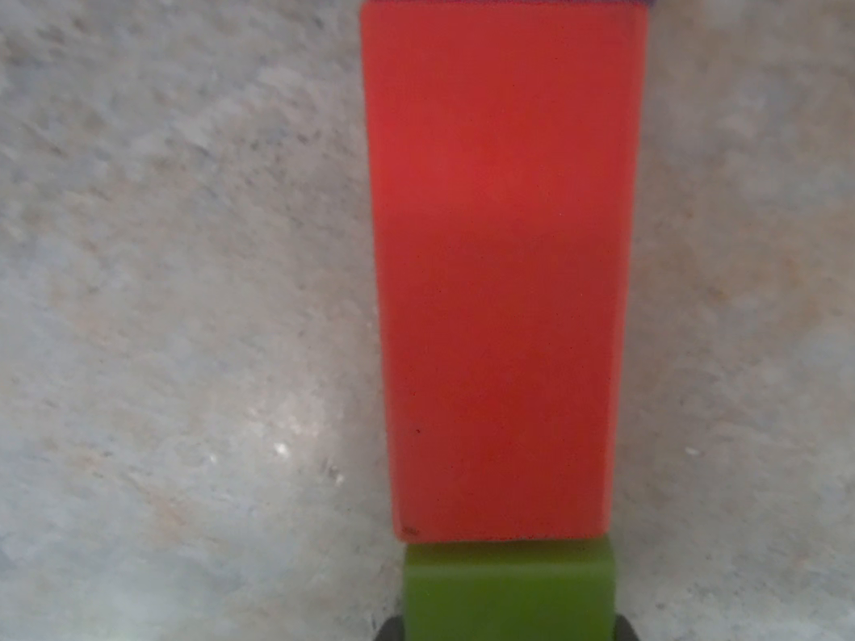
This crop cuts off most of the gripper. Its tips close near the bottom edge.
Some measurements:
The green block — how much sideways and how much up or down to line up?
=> Left: 0.0 inches and up: 0.8 inches
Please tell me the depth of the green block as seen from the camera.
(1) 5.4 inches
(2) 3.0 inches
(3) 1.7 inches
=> 2
